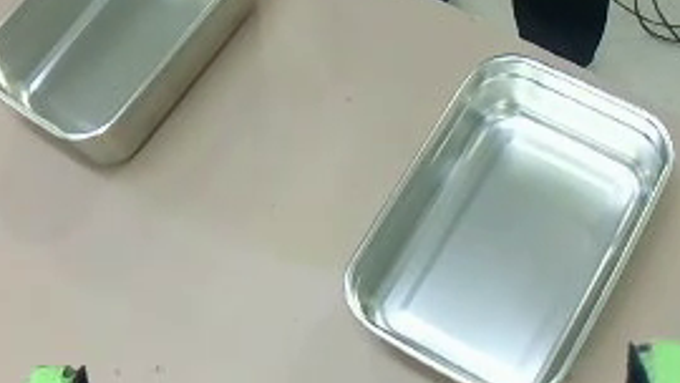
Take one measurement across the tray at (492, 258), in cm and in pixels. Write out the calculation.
Actual span ≈ 13.2 cm
Edges: (408, 174), (616, 280)
Apparent span = √((616 - 408)² + (280 - 174)²) = 233 px
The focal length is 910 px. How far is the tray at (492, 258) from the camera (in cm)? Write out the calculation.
Depth = focal length · actual span / apparent span = 910 · 13.2 / 233 = 51.6 cm
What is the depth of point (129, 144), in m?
0.574
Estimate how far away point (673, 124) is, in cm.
54.4
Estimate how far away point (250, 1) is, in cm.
61.3
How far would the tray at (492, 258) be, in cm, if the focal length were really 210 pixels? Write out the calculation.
Depth = focal length · actual span / apparent span = 210 · 13.2 / 233 = 11.9 cm
